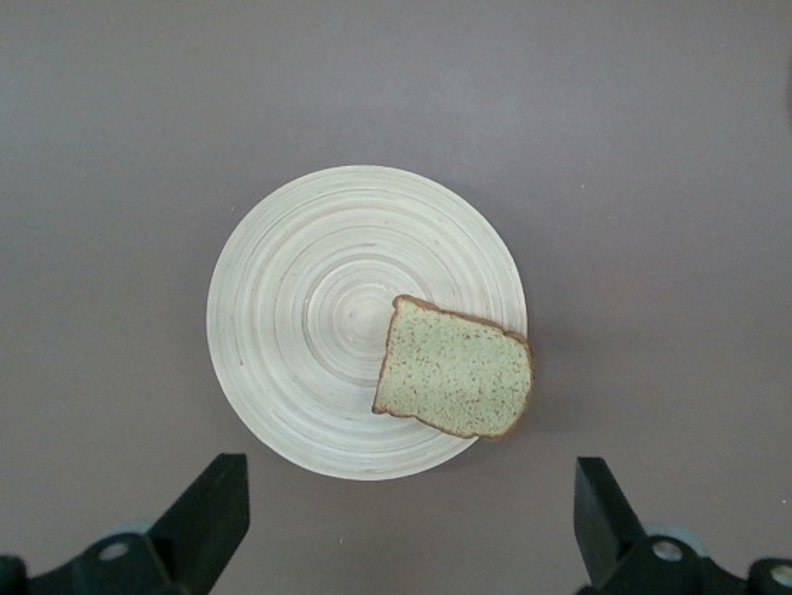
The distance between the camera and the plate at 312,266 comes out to 21.1 in.
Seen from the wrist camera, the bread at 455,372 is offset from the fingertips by 0.6 in to the right.
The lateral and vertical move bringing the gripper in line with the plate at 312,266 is 4.8 in to the left and 0.8 in up.
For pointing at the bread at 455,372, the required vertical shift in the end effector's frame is down.
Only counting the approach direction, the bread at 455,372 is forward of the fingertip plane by 13.4 in.
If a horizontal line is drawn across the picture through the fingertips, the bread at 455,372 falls above it.
